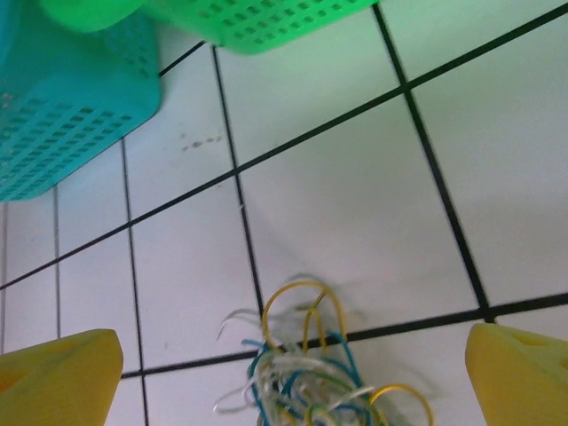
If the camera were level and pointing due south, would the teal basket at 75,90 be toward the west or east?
east
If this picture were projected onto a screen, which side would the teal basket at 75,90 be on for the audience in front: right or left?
left
